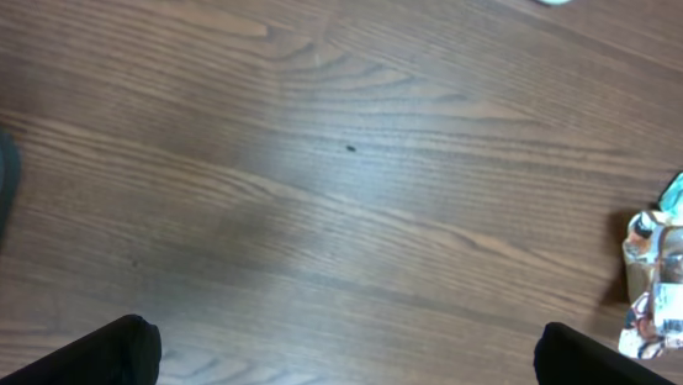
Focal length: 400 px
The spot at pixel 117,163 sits 32.2 centimeters from the camera.
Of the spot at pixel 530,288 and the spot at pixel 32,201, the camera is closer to the spot at pixel 32,201.
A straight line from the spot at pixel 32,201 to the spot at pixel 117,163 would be 7.1 centimeters long.
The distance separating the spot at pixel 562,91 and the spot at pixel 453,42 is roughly 12.1 centimeters.
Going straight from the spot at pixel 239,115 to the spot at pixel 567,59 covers 31.3 centimeters.
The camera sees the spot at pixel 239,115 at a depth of 33.6 centimeters.
